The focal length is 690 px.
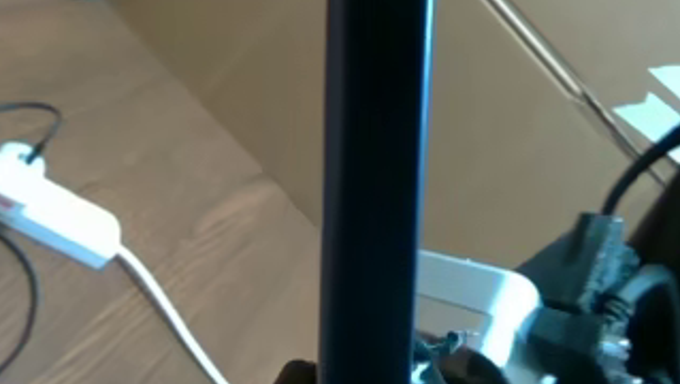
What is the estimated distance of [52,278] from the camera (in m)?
0.668

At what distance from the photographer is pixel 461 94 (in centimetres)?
98.8

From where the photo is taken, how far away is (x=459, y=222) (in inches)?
41.49

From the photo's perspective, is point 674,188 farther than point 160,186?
No

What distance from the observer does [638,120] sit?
0.942 m

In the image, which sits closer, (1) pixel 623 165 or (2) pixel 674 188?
(2) pixel 674 188

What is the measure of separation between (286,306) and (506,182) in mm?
365

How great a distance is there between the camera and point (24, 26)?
87.9 cm

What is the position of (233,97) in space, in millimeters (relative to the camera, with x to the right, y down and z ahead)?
(-167, -149, 1074)

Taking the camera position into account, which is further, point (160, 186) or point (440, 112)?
point (440, 112)

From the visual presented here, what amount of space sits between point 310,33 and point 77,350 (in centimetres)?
56.4

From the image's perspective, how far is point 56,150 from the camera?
0.782 metres

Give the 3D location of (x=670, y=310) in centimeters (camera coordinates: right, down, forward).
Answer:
(9.8, 3.5, 20.9)

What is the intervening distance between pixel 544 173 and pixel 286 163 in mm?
389

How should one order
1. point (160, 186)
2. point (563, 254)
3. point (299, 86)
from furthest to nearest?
point (299, 86) → point (160, 186) → point (563, 254)

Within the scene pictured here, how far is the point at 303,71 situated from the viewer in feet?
3.385

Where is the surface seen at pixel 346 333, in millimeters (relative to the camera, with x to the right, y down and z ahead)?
(1, 13, 65)

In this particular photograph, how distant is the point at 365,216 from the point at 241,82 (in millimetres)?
1026

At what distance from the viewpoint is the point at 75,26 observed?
0.964 m

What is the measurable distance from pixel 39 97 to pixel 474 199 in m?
0.612

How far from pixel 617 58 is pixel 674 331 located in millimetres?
788

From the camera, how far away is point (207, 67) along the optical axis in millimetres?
1069

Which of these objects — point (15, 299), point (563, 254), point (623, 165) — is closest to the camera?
point (563, 254)
